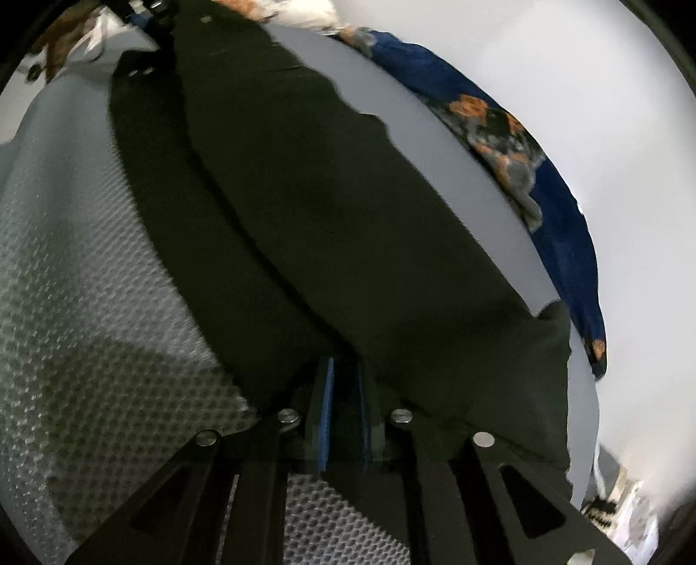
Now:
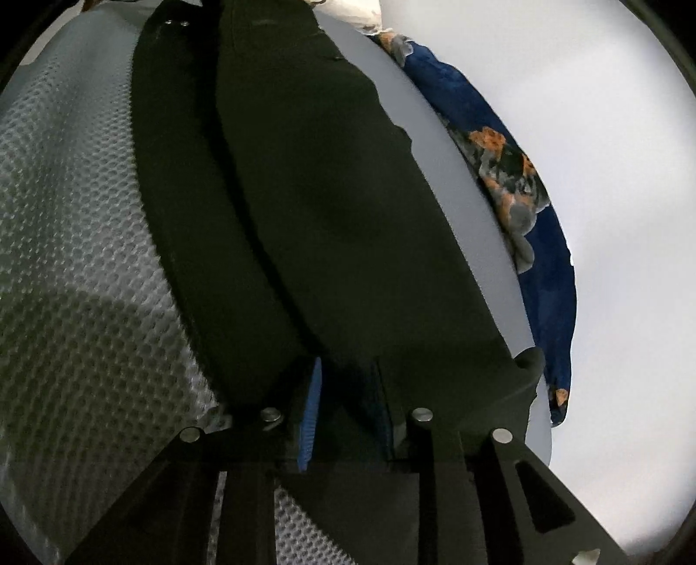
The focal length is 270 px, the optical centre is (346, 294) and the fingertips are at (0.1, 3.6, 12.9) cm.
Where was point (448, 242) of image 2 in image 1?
[443, 215]
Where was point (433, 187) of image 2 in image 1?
[418, 165]
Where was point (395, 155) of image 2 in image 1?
[370, 143]
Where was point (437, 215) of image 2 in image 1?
[426, 191]
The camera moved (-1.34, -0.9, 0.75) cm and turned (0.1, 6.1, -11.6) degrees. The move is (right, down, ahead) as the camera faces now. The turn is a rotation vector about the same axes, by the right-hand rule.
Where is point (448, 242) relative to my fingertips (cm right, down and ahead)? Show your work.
Match in image 1: (443, 215)
Lens distortion: small
Without the rotation = (443, 215) rotated by (-0.1, -6.1, 11.6) degrees = (425, 236)
Shift in x = 425 − 448 = -23 px
Pixels from centre = 425 − 346 = 79 px
Depth = (focal length × move right − pixels from centre × move ahead) / shift = (270 × (-1.34) − 79 × 0.75) / (-23) = (-361.8 − 59.25) / (-23) = -421.05 / (-23) = 18.3 cm
Right of the camera ≈ 7.4 cm
Down from the camera ≈ -3.8 cm
Offset = (right, down, depth) − fingertips = (7.4, -3.8, 18.3) − (0.1, 3.6, 12.9) = (7.3, -7.4, 5.4) cm
Between the fingers? no
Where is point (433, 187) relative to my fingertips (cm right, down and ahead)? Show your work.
Match in image 1: (418, 165)
Lens distortion: too large to triangulate
Depth by eye ≈ 27.3 cm
Right of the camera ≈ 9.7 cm
Down from the camera ≈ -11.9 cm
Offset = (right, down, depth) − fingertips = (9.7, -11.9, 27.3) − (0.1, 3.6, 12.9) = (9.6, -15.5, 14.4) cm
Between the fingers? no
